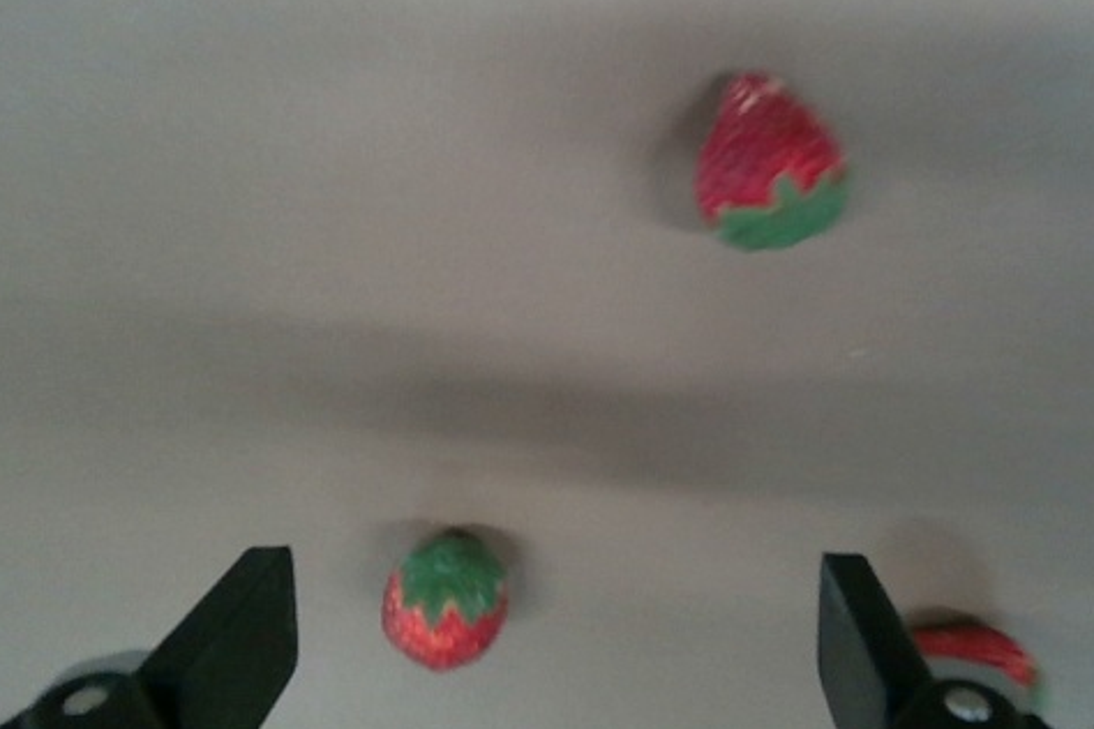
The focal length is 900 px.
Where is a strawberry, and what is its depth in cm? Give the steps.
Location: (769, 174)
Edges: (709, 223), (815, 117)
Apparent span = √((815 - 709)² + (223 - 117)²) = 150 px
Real span ≈ 3.0 cm
Depth = focal length × real span / apparent span = 900 × 3.0 / 150 = 18.0 cm
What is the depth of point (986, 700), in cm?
10.4
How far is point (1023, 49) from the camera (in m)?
0.19
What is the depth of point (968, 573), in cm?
24.3
